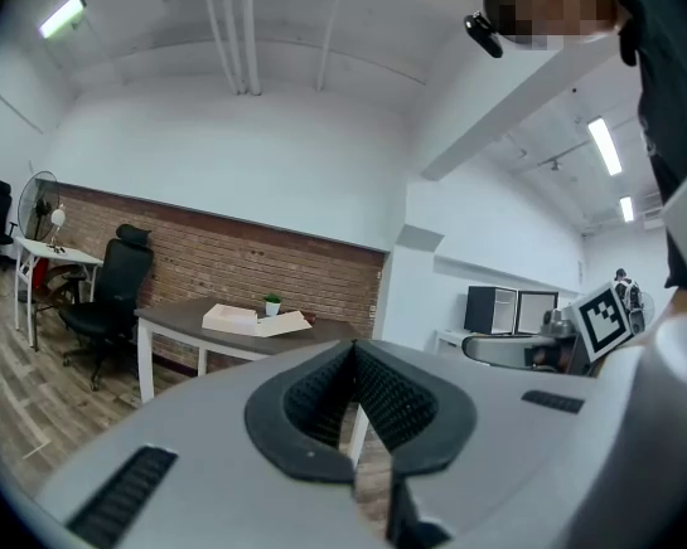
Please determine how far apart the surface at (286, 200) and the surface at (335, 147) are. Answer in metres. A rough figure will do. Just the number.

0.7

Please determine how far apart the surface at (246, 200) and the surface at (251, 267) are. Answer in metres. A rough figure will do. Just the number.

0.6

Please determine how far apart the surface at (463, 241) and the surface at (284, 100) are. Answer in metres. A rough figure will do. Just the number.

2.4

